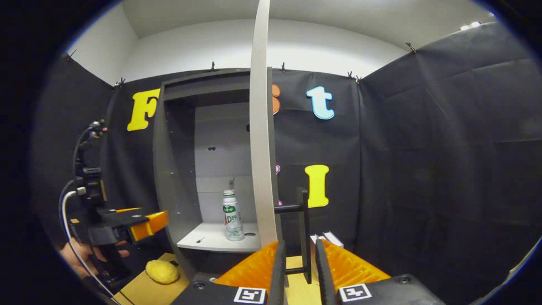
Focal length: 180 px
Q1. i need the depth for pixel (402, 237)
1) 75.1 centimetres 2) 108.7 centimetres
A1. 1) 75.1 centimetres

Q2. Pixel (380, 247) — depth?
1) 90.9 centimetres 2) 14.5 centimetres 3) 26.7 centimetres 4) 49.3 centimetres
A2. 1) 90.9 centimetres

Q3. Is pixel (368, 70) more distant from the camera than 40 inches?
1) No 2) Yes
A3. 2) Yes

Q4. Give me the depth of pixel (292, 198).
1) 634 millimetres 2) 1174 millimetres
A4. 2) 1174 millimetres

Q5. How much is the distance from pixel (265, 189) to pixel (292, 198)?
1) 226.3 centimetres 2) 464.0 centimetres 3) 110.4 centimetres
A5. 3) 110.4 centimetres

